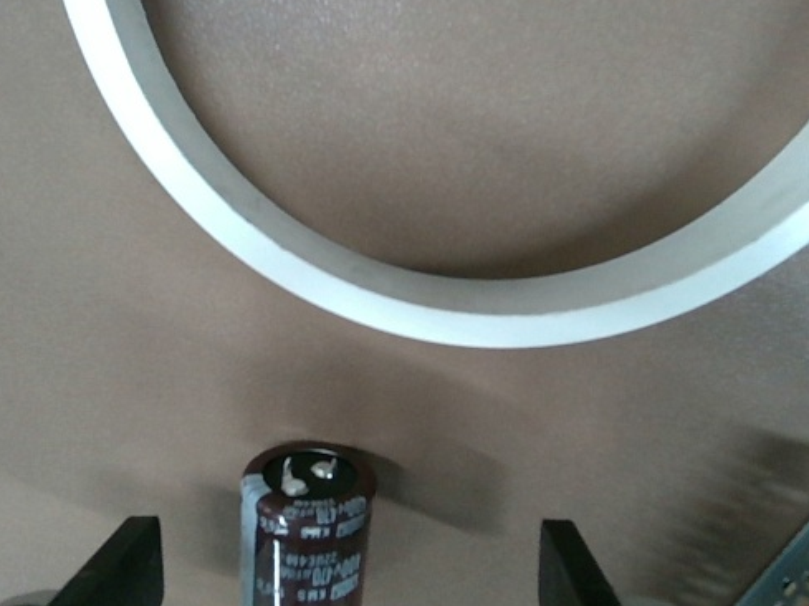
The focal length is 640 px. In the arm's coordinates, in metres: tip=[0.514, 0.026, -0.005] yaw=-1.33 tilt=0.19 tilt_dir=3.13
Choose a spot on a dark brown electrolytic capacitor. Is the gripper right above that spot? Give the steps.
Dark brown electrolytic capacitor: pixel (305, 558)
Spot straight below the gripper: (350, 554)
Error right in the image ≈ -0.006 m
Error up in the image ≈ 0.017 m
Image right, in the arm's axes = (cos(yaw), sin(yaw)) = (cos(-1.33), sin(-1.33)) = (0.238, -0.971)
Image up, in the arm's axes = (-sin(yaw), cos(yaw)) = (0.971, 0.238)
Move = error right × image right + error up × image up = -0.006 × (0.238, -0.971) + 0.017 × (0.971, 0.238) = (0.015, 0.010) m
New position = tip + move = (0.514, 0.026) + (0.015, 0.010) = (0.529, 0.036) m
Length of the move = √(0.015² + 0.010²) = 0.018 m
Lined up (within 0.02 m)? 0.018 < 0.02, so yes
